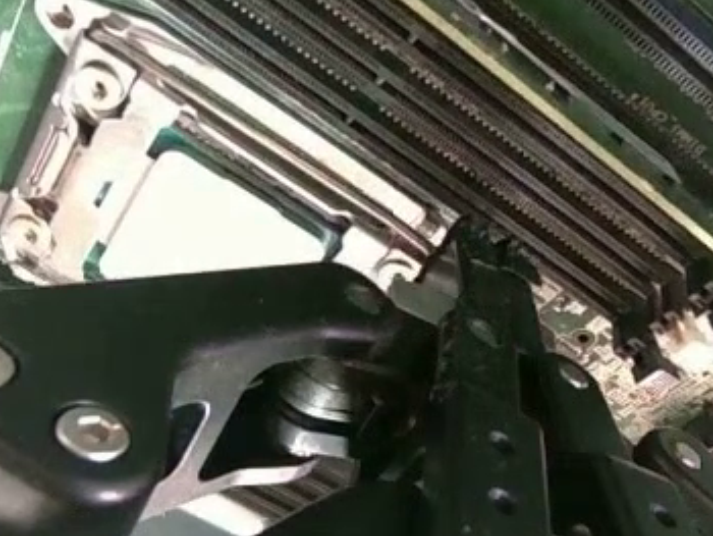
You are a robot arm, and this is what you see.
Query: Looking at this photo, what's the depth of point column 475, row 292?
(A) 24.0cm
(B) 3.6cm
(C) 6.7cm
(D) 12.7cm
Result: D
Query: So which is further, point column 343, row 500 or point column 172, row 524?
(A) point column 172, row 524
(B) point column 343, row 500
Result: A
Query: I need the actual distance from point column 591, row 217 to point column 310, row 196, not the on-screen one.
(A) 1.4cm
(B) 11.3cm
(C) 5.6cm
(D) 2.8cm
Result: C
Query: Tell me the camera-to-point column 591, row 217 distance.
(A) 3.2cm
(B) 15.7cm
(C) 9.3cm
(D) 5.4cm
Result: B
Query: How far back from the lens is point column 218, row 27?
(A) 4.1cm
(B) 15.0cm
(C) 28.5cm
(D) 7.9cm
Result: B
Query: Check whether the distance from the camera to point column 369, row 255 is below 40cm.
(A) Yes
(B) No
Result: A
